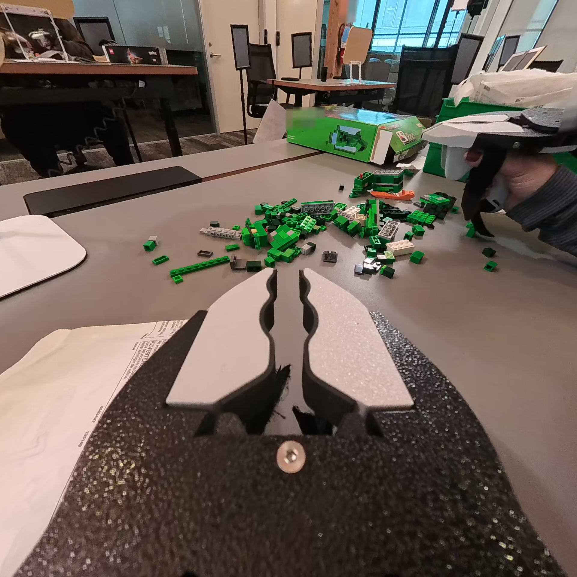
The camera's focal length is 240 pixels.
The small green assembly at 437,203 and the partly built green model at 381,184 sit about 102 millimetres from each other.
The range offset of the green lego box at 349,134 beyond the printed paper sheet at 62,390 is 425 millimetres.
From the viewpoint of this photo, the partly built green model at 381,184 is 430 millimetres away.
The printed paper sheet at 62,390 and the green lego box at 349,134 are 658 millimetres apart.
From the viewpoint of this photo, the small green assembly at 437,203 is 371 millimetres away.
